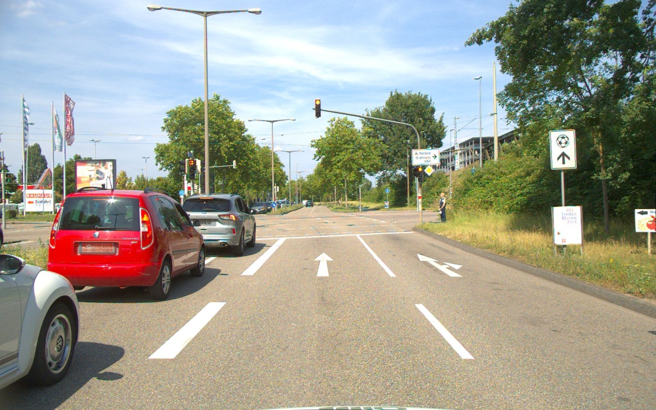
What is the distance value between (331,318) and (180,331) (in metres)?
1.92

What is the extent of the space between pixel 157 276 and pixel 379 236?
15550 millimetres

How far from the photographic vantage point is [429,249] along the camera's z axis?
691 inches

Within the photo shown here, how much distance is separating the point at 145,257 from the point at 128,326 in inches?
57.7

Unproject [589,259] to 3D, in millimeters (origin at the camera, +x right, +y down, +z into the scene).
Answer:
(5454, 1167, 11762)

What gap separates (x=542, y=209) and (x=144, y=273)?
1979cm

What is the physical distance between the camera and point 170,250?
8493mm

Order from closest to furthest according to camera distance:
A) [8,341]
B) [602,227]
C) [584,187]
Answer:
1. [8,341]
2. [602,227]
3. [584,187]

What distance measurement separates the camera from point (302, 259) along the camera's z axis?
14261mm

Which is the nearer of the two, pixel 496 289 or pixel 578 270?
pixel 496 289

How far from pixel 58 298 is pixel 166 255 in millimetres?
3867

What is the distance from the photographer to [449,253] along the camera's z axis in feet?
53.9

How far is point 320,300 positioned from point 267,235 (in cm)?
1564

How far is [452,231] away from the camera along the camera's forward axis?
72.2 ft

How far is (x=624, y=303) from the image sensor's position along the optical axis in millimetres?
8230

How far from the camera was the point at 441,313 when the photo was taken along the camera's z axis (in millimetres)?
7565

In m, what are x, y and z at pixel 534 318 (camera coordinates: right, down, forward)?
(2.65, 1.48, 7.28)

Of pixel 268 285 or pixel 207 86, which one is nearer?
pixel 268 285

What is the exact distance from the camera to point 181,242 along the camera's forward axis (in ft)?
30.2

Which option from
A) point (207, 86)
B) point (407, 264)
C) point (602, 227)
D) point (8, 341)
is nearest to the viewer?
point (8, 341)

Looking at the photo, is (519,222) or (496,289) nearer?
(496,289)

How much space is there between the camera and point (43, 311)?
169 inches

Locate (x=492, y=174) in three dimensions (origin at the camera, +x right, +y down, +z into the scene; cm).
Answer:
(1000, -160, 3459)
